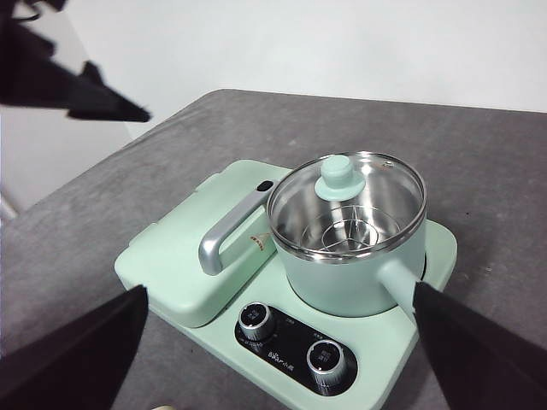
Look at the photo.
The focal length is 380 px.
Operator: Does the steamer at pixel (351, 239) sit on the left-hand side of the gripper in this picture? Answer in JSON.
Robot: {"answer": false}
Operator: how far do the fingers have to go forward to get to the steamer at pixel (351, 239)
Measure in cm. Answer in JSON.
Robot: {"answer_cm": 25.3}
